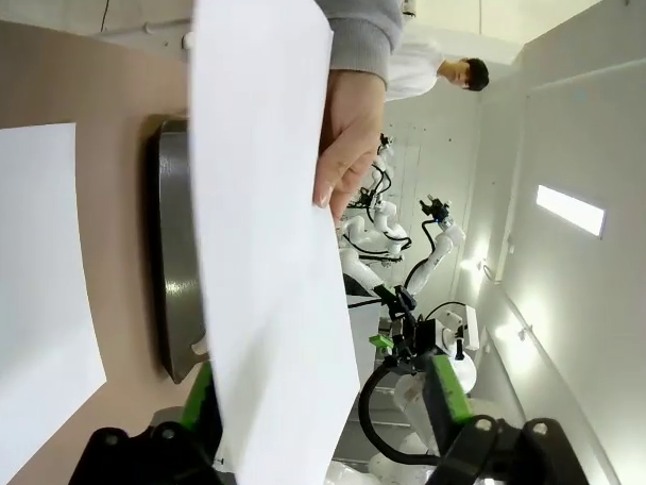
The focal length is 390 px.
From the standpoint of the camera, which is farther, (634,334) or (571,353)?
(571,353)

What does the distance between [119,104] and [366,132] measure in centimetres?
29.3

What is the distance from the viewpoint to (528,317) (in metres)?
3.115

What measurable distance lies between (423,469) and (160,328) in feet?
2.445

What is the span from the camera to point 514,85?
367.9cm

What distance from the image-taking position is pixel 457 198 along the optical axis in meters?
5.371

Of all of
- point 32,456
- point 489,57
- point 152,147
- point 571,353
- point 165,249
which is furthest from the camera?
point 489,57

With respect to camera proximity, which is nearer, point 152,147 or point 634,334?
point 152,147

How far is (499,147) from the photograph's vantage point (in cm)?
424.0

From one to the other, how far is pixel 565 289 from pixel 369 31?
2924 mm

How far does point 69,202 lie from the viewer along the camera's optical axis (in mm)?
318

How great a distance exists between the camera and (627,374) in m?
1.565

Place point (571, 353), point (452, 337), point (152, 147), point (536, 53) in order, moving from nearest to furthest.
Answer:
point (152, 147) → point (452, 337) → point (571, 353) → point (536, 53)

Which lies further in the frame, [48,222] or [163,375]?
[163,375]

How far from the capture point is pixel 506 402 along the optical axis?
10.463 ft

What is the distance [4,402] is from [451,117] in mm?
5625

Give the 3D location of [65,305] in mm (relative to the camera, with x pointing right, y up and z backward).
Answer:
(-260, -63, -323)

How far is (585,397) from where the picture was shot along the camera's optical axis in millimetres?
1943

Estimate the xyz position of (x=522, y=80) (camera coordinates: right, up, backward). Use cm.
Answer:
(213.1, 173.5, -346.8)

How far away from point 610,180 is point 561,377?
1.431m

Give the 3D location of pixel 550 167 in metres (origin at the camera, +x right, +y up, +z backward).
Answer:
(1.973, 0.653, -2.877)

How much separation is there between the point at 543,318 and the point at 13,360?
3.358 m

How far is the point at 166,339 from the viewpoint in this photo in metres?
0.504
